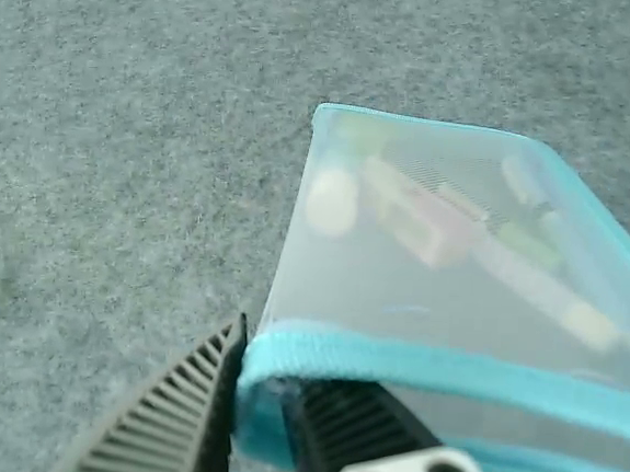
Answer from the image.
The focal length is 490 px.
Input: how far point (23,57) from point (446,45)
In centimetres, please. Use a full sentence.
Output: The 3D distance between point (23,57) and point (446,45) comes to 26.4 cm.
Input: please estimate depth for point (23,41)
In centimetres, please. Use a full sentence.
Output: From the lens, point (23,41) is about 32.2 cm away.
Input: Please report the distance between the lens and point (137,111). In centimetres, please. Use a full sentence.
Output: Point (137,111) appears at a camera distance of 28.9 cm.
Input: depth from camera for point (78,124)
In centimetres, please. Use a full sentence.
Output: The distance from the camera to point (78,124) comes out to 28.6 cm.
